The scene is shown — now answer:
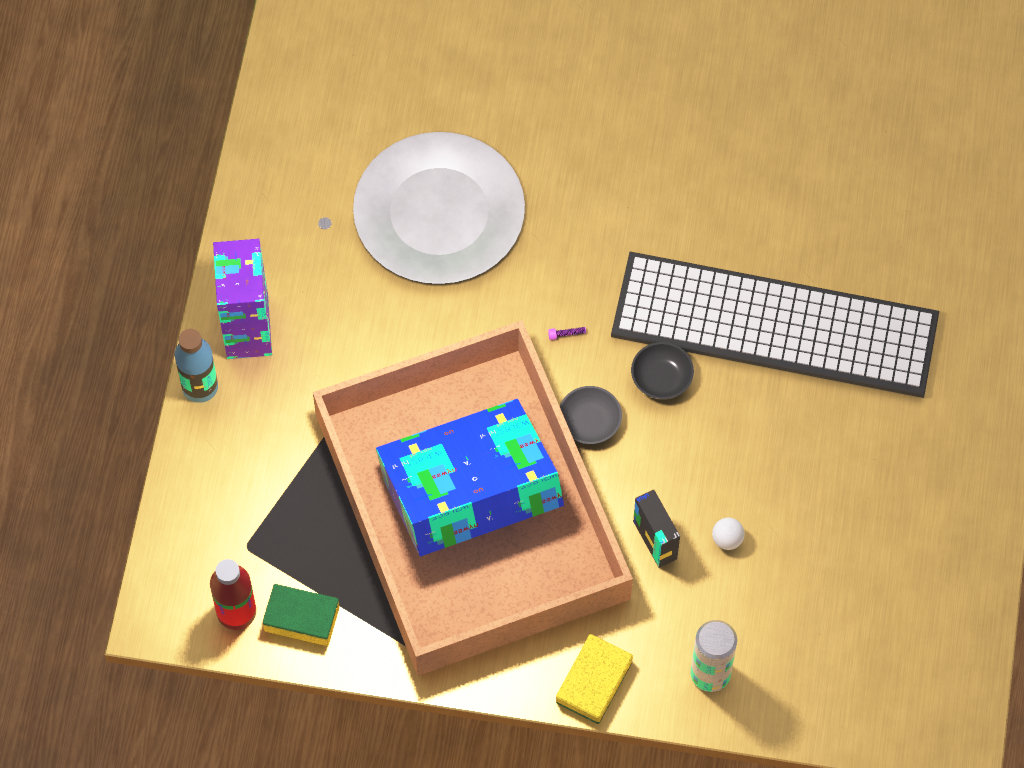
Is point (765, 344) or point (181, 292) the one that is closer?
point (765, 344)

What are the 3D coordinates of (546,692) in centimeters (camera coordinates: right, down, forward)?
(4.5, 40.2, 410.6)

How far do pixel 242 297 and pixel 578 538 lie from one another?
548 mm

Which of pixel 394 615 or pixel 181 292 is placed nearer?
pixel 394 615

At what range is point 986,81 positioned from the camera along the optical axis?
449.1 centimetres

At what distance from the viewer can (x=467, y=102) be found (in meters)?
4.475

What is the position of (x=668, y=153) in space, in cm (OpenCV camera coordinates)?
(22.1, -32.5, 444.1)

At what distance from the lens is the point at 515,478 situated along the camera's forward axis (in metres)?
4.105

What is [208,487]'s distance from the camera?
422.7 centimetres

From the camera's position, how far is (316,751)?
16.103 feet

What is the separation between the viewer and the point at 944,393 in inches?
168.74

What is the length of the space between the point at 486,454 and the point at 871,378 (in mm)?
548

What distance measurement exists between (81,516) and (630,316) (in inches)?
46.58

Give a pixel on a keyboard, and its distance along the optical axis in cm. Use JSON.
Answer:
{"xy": [776, 324], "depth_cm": 431.1}

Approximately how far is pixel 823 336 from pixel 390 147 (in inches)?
26.18

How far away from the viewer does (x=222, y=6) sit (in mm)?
5473

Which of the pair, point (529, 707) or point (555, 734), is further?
point (555, 734)

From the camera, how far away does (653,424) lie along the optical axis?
4266 mm

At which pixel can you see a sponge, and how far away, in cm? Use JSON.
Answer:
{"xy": [301, 614], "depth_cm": 411.6}
